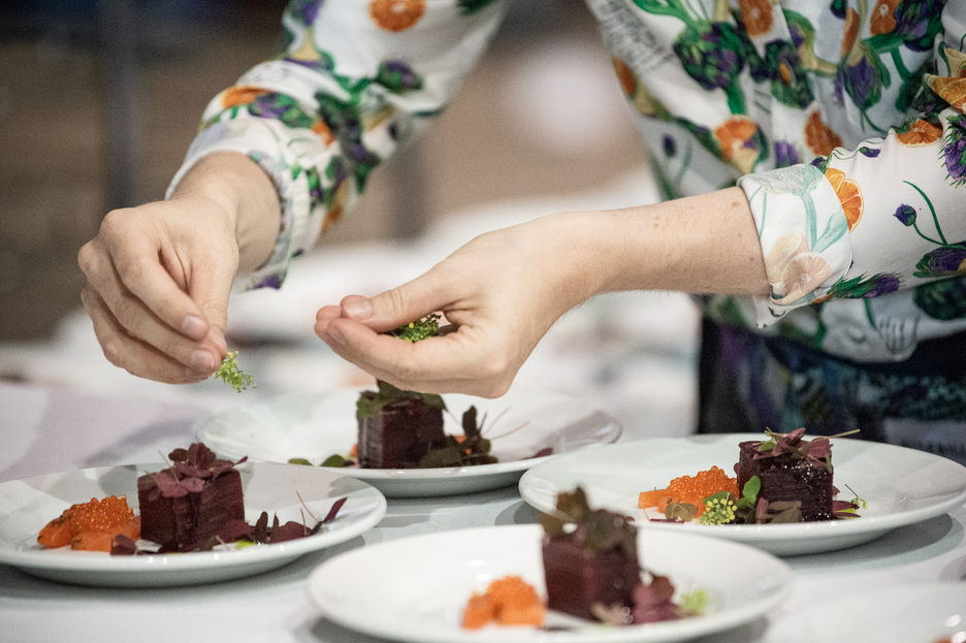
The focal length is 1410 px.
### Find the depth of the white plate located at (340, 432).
101.0 centimeters

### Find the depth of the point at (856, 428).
102.1 centimeters

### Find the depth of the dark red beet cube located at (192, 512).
76.8 centimeters

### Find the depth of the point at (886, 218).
82.3 centimeters

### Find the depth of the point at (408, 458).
90.4 centimeters

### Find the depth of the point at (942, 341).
96.6 centimeters

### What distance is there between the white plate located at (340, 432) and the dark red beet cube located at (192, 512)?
24.9 centimeters

